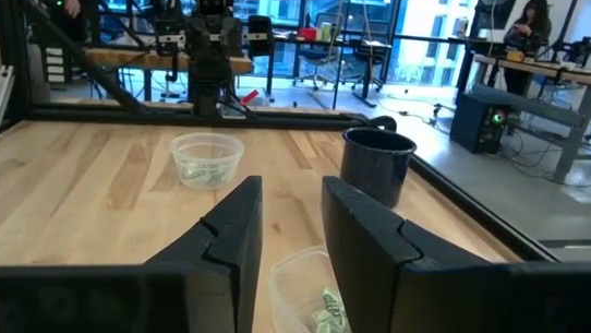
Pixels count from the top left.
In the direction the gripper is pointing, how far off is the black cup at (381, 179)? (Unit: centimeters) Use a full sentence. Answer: For the fingertips to be even with the black cup at (381, 179), the arm must advance 32.3 cm.
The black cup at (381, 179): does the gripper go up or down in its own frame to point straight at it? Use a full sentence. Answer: To aim directly at the black cup at (381, 179), the end effector must shift, in its own frame, down.
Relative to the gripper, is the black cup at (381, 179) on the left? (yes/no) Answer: No
